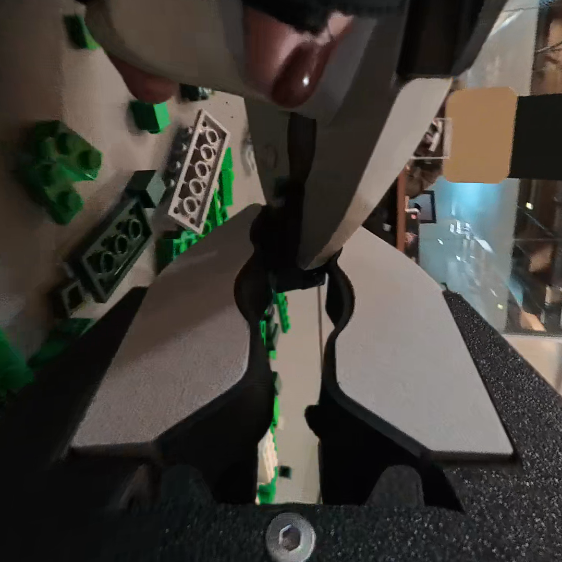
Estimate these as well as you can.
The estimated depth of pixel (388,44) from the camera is 7.0 centimeters.
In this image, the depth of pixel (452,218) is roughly 378.2 centimeters.
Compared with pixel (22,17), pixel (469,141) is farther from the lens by 140.7 centimeters.
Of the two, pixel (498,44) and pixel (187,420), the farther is pixel (498,44).
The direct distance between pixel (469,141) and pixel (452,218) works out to 244.9 centimeters.
